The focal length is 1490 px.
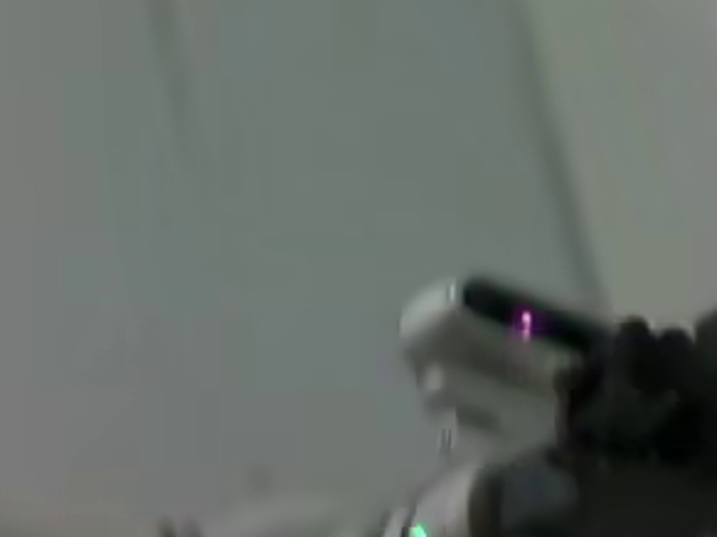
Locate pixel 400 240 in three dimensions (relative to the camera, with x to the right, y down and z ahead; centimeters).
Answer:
(4.4, -3.0, 156.0)

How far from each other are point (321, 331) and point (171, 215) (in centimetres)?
20.0

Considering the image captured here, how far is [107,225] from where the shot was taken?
1.570 m

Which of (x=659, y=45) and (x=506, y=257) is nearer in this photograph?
(x=659, y=45)

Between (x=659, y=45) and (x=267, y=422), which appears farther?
(x=267, y=422)

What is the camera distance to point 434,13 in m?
1.595

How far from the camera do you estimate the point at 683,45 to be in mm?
1174

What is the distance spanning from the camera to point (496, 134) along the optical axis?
157.0 cm

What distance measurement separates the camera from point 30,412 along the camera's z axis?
1546 mm

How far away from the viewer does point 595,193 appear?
1.437m

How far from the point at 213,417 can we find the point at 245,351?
7.5cm

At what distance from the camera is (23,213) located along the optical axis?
1573 millimetres

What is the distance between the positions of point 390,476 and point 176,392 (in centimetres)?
23.6

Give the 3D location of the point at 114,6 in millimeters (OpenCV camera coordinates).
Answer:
(-263, -284, 1606)

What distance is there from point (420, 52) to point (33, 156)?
42.4 centimetres

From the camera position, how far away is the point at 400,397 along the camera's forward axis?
154.0 centimetres

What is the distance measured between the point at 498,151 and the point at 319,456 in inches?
14.55

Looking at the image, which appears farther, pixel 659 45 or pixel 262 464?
pixel 262 464

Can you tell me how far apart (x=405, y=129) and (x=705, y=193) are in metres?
0.453

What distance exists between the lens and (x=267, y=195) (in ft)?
5.154

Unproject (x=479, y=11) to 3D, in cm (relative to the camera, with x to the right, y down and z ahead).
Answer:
(13.0, -27.8, 159.3)
